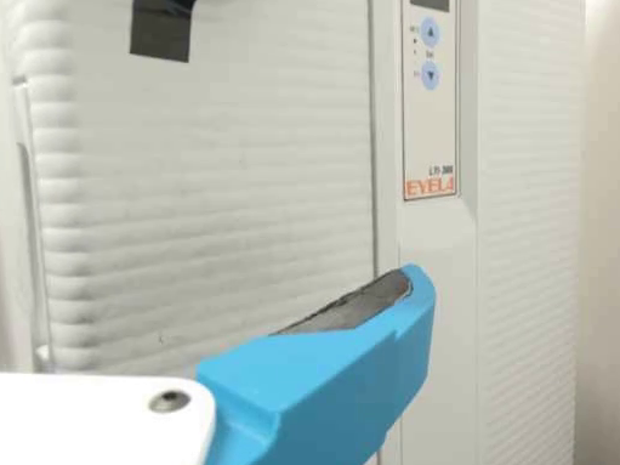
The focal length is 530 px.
- Which one is closer to the lens, pixel [489, 300] or pixel [589, 463], in this image?
- Between pixel [489, 300] and pixel [589, 463], the one that comes first in depth is pixel [489, 300].
- If I drew a straight line from the ribbed door at [252, 173] to pixel [136, 162], how long would it be?
- Measured in 3D, the distance from the ribbed door at [252, 173] to pixel [136, 162] is 0.033 metres.
- How do the control panel and pixel [22, 52] compare, which is closer to the camera?
- Comparing the control panel with pixel [22, 52], the nearer to the camera is pixel [22, 52].
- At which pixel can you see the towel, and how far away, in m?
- I can't see the towel here.
